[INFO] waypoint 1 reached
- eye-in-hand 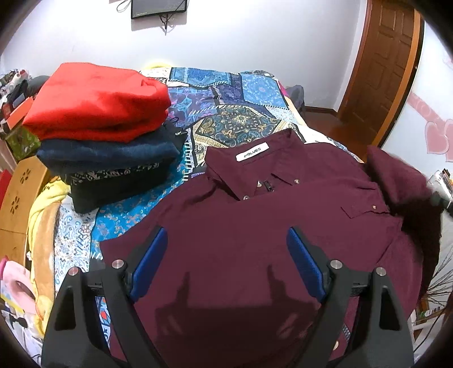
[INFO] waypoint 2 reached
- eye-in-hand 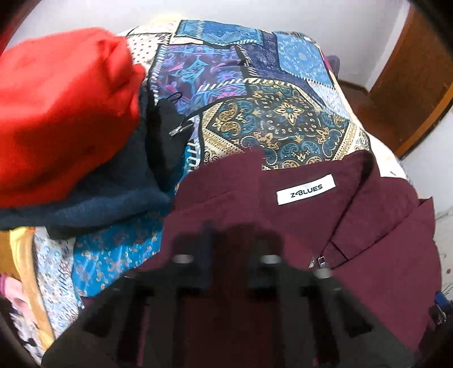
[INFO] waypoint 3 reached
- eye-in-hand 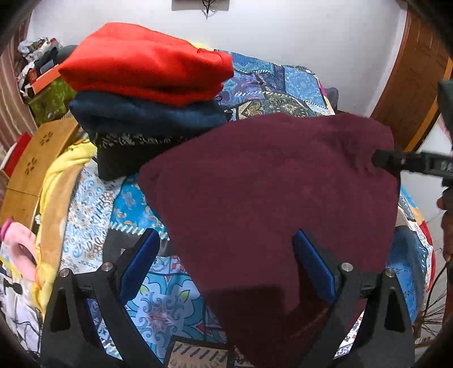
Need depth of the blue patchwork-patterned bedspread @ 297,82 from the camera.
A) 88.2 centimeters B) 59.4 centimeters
B
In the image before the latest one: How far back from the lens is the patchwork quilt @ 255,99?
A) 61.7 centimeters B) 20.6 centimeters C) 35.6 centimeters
B
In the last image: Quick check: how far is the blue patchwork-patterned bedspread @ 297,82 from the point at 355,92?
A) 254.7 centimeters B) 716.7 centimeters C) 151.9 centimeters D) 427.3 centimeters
C
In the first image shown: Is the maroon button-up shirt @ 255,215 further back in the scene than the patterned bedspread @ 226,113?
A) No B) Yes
A
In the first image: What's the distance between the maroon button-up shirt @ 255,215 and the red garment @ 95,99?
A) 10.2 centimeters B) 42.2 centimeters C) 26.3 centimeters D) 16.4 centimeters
C
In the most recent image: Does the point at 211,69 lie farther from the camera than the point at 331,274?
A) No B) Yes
B
